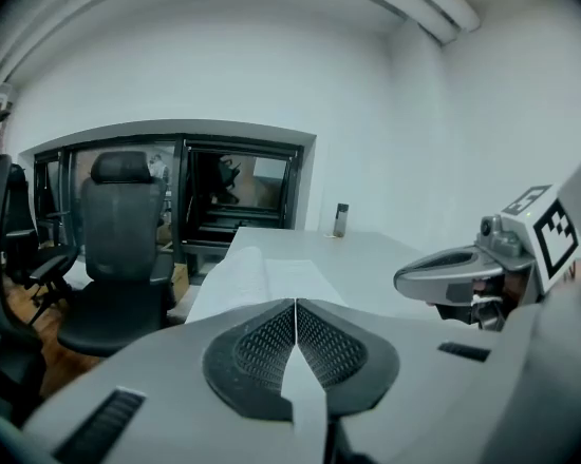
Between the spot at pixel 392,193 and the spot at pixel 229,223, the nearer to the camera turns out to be the spot at pixel 392,193.
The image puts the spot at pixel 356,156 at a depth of 96 centimeters.
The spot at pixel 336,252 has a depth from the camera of 65 centimeters.
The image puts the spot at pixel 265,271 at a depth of 42 centimeters.
